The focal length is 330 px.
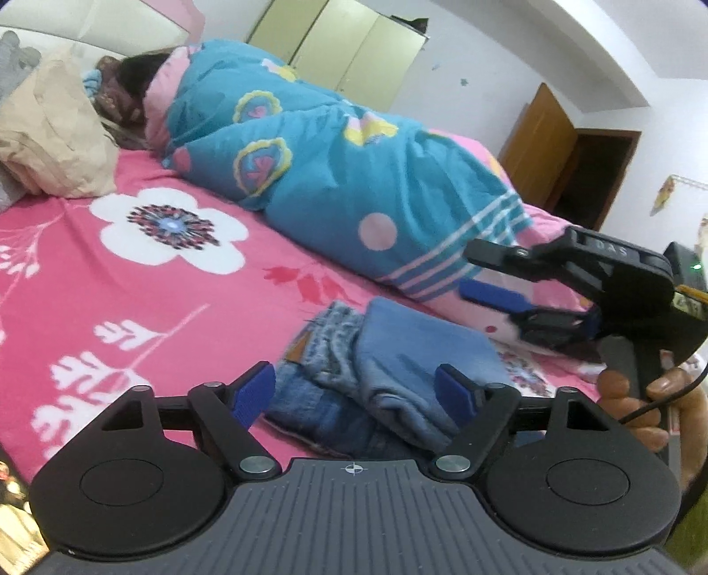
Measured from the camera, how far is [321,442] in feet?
0.623

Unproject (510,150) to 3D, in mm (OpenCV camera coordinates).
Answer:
(1183, -1085, 2194)

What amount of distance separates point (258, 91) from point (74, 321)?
2.070 feet

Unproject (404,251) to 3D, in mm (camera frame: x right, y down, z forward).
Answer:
(72, -60, 498)

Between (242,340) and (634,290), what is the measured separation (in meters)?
0.293

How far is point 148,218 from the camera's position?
0.367 meters

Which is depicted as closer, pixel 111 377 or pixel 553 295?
pixel 111 377

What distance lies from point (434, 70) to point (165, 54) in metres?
2.174

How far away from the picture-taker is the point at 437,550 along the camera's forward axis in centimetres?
4.0

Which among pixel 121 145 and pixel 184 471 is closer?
pixel 184 471

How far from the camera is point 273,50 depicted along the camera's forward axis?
1636mm

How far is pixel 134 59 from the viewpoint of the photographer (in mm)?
593

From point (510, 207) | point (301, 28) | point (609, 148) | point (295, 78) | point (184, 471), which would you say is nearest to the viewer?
point (184, 471)

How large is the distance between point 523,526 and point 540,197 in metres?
2.986

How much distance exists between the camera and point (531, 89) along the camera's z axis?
7.068 feet

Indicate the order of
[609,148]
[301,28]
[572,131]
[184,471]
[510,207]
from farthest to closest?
[572,131] → [609,148] → [301,28] → [510,207] → [184,471]

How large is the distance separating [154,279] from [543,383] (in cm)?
63.0

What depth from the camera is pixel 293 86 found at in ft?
2.189

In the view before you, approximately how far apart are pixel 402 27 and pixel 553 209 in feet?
6.432

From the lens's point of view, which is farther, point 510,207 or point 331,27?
point 331,27

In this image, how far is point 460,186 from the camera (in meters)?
0.479

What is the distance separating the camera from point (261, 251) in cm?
46.2

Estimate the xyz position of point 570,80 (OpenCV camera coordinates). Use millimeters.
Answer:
(1948, -1920, 2094)
